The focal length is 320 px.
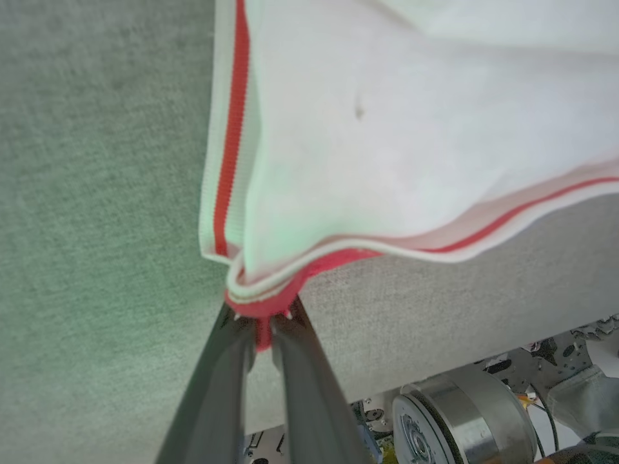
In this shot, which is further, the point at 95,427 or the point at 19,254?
the point at 95,427

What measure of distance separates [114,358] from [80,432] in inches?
2.37

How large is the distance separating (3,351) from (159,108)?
0.383ft

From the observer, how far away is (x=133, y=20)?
0.069 m

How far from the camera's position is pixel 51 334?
0.347ft

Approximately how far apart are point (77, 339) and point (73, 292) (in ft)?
0.081

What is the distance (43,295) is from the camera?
97mm

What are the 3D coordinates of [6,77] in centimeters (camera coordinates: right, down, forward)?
(-7.8, -4.0, 6.5)

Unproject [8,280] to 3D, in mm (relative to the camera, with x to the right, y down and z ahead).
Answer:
(-103, 17, 90)

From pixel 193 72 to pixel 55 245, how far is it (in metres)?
0.071

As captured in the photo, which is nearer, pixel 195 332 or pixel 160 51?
pixel 160 51

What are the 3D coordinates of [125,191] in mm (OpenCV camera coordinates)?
(-56, -12, 86)

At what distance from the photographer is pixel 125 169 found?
8.3cm

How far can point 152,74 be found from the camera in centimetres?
7.5

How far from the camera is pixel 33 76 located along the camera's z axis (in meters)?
0.067

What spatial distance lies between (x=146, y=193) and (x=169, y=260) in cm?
2.7

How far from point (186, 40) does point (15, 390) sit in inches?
6.22

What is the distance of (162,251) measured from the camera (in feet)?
0.330

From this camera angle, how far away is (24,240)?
0.085 m

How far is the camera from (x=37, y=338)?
0.343ft
